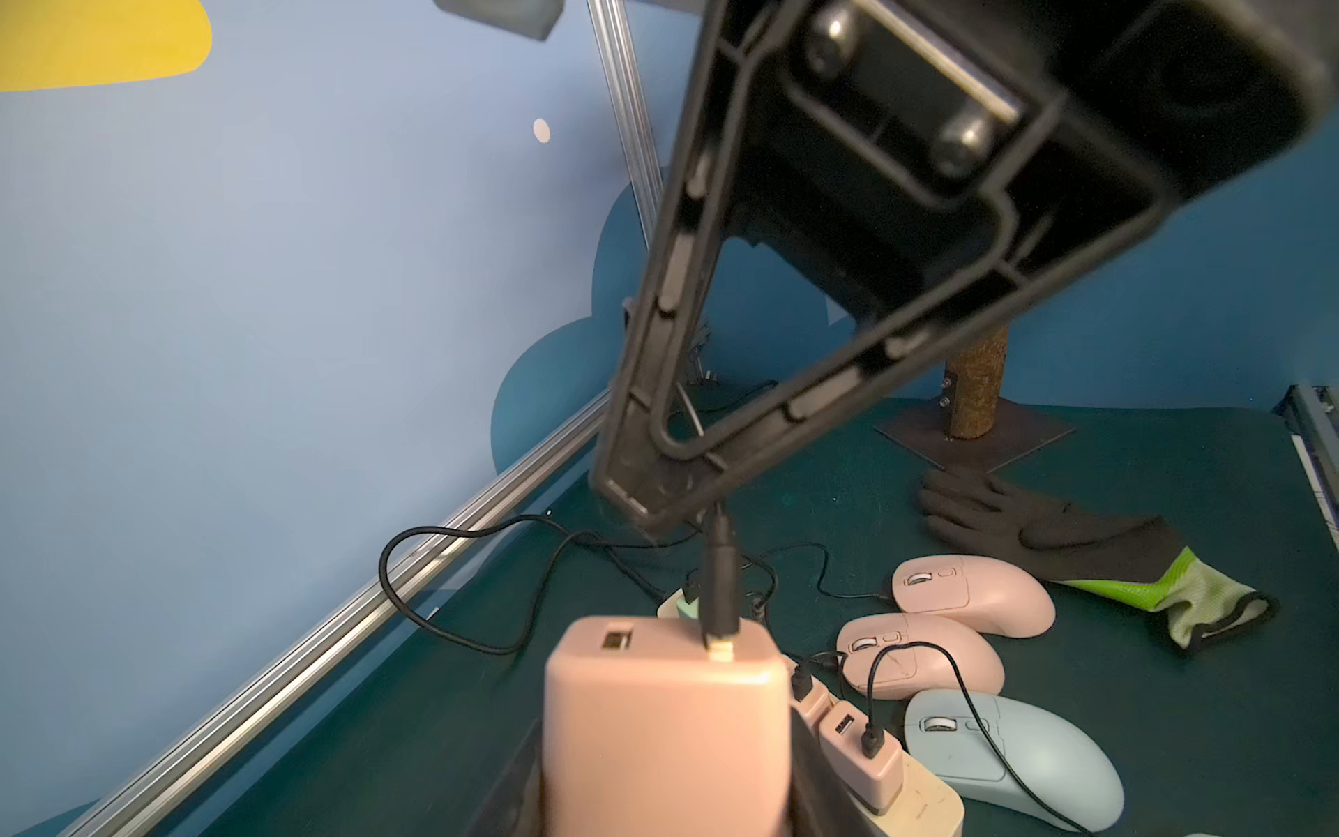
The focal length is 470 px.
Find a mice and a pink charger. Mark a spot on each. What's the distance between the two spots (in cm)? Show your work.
Mice: at (970, 592), depth ≈ 35.7 cm
Pink charger: at (662, 725), depth ≈ 7.3 cm
Gap across the image ≈ 24.3 cm
Depth gap = 35.7 - 7.3 = 28.4 cm
Total distance = √(gap across the image² + depth gap²) = √(24.3² + 28.4²) = 37.4 cm
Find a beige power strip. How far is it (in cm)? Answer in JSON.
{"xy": [918, 809], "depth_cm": 26.5}
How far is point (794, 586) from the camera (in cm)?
43.5
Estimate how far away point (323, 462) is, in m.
0.44
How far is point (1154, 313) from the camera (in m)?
0.47
